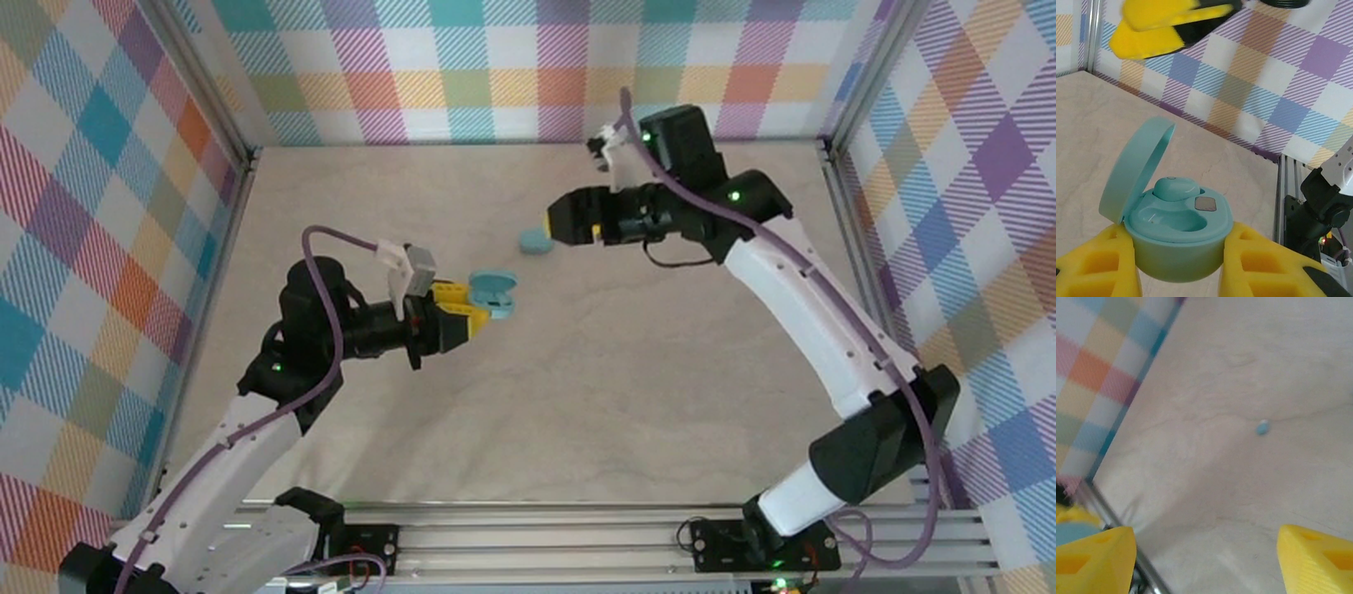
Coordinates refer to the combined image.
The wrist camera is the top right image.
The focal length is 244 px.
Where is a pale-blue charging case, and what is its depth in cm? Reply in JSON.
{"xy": [1178, 239], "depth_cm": 7.2}
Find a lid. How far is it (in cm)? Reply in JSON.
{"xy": [1135, 167], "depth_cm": 7.9}
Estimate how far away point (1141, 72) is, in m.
0.839
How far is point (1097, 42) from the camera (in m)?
0.829
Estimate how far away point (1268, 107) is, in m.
0.736
